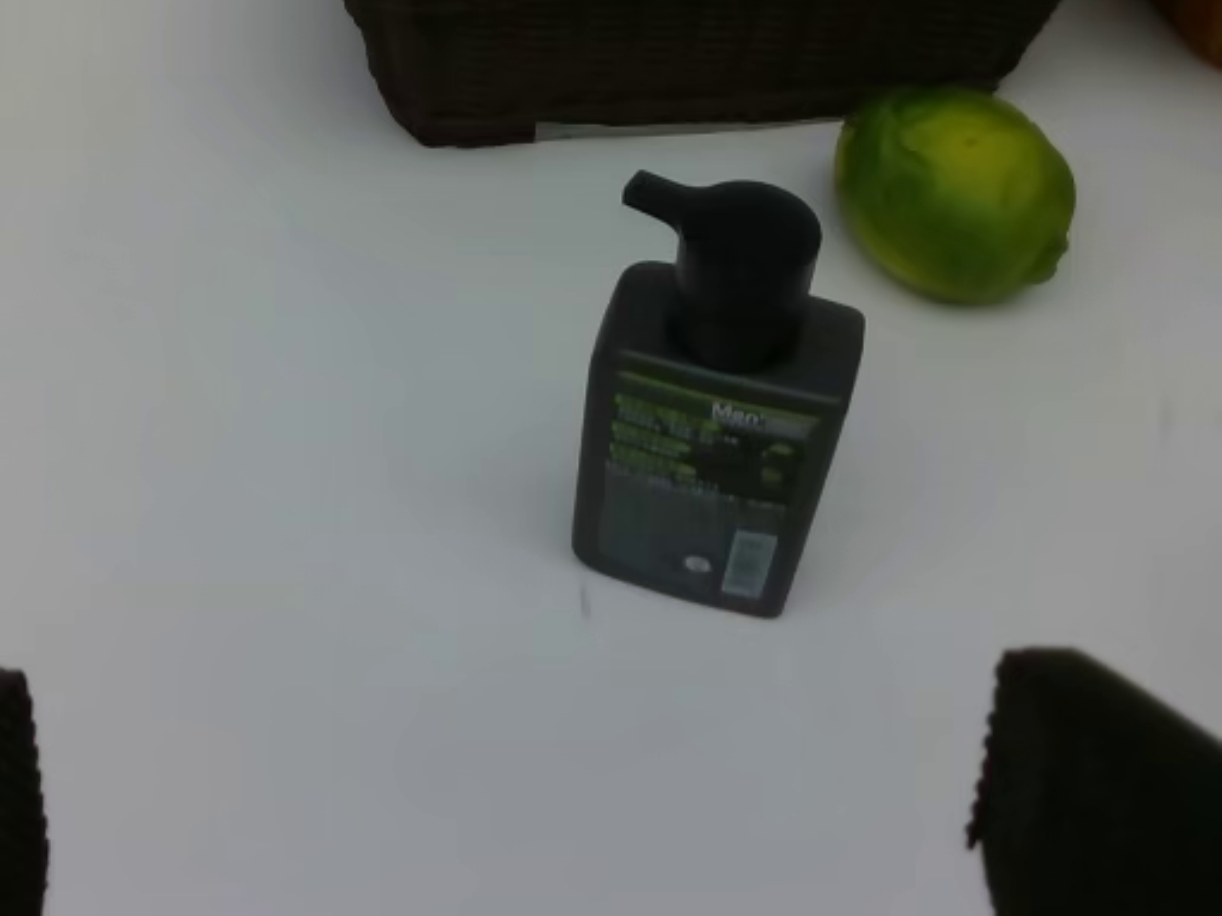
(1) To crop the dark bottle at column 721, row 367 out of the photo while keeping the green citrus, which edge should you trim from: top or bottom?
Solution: Bottom
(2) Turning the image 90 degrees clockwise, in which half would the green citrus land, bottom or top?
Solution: Bottom
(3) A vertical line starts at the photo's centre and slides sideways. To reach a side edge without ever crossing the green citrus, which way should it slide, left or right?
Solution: Left
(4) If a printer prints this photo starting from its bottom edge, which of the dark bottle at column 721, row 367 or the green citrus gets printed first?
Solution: The dark bottle
